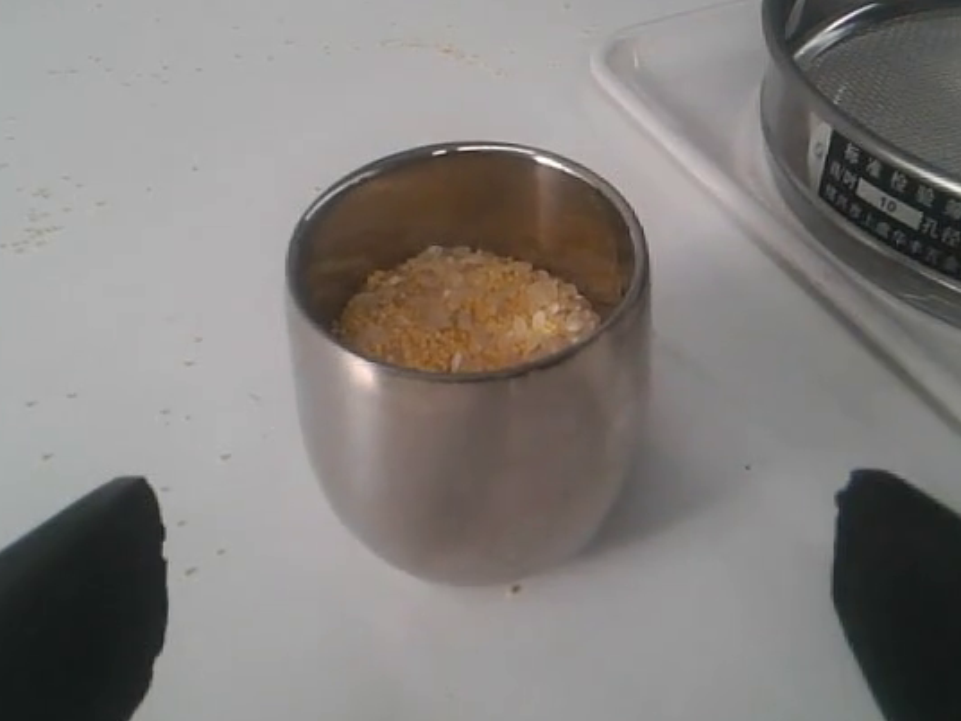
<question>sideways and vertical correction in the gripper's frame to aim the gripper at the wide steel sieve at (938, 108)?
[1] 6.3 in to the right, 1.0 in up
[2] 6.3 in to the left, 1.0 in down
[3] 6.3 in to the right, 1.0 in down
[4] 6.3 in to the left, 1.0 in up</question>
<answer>1</answer>
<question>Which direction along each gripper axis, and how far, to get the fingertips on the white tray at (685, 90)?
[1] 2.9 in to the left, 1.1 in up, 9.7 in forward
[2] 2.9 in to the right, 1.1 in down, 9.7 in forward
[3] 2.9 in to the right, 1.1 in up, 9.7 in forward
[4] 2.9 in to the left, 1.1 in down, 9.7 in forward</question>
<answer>3</answer>
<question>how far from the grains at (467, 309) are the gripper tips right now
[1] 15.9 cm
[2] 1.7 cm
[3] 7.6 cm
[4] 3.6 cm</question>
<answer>3</answer>
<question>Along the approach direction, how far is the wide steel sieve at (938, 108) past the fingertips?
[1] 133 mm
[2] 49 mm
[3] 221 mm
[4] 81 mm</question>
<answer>3</answer>
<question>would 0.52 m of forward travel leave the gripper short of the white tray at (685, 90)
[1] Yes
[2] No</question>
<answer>2</answer>
